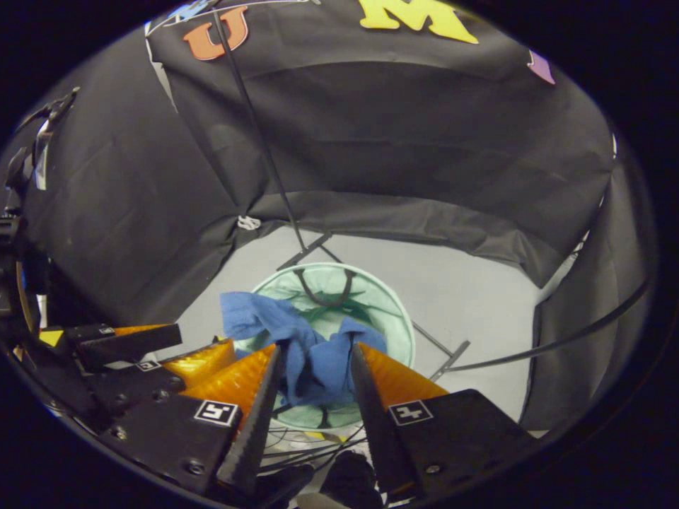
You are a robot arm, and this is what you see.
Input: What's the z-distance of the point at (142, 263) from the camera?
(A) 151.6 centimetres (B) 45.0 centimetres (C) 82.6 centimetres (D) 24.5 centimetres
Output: C
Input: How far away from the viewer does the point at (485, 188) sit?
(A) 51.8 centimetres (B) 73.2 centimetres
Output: B
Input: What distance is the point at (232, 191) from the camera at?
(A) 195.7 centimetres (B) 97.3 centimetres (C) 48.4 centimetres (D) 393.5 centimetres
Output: B
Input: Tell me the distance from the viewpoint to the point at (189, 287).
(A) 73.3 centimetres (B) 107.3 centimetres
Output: B
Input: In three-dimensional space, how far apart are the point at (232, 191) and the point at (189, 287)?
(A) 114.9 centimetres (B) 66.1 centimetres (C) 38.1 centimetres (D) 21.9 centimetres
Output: B
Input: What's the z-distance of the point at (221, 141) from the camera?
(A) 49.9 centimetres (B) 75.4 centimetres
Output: B
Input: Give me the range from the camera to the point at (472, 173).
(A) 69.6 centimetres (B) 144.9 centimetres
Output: A
